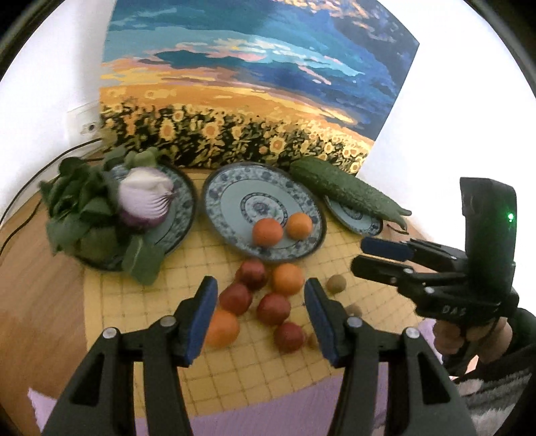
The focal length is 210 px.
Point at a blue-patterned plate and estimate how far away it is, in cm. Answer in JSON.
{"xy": [244, 193], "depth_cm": 29.0}
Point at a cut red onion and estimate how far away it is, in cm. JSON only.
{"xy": [146, 191], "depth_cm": 17.9}
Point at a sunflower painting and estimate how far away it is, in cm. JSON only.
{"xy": [274, 82], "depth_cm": 23.2}
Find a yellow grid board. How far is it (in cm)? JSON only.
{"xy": [237, 376], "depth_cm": 15.2}
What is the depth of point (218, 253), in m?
0.227
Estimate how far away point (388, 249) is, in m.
0.176
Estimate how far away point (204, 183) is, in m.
0.254
